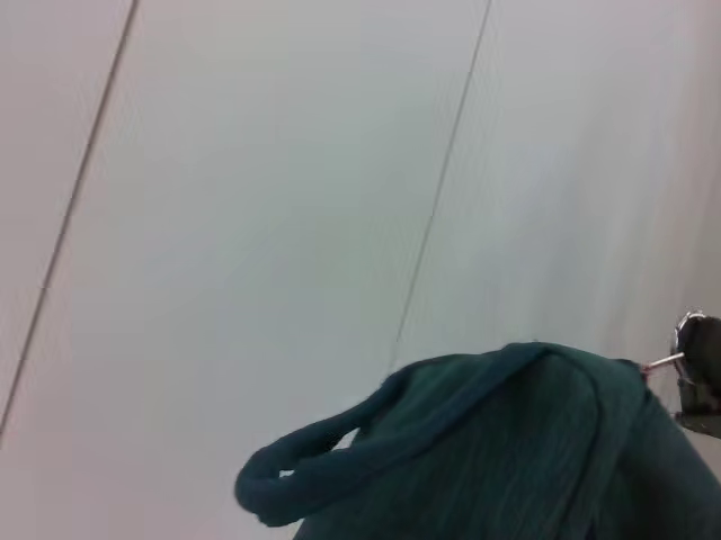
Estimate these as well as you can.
Query: Can you tell if the point at [483, 317] is more than 40 centimetres away from the camera? (yes/no)
Result: Yes.
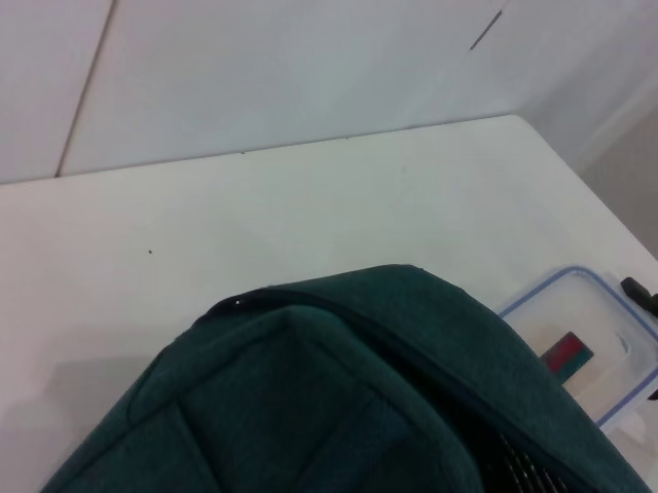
Query: Can you tell if the point at [195, 14] is more than 20 centimetres away from the camera? (yes/no)
Result: Yes.
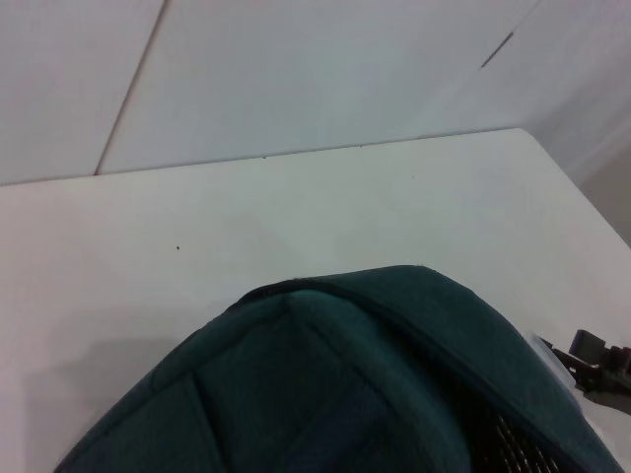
Query: Can you tell if the point at [516, 82] is more than 200 centimetres away from the camera? (yes/no)
Result: No.
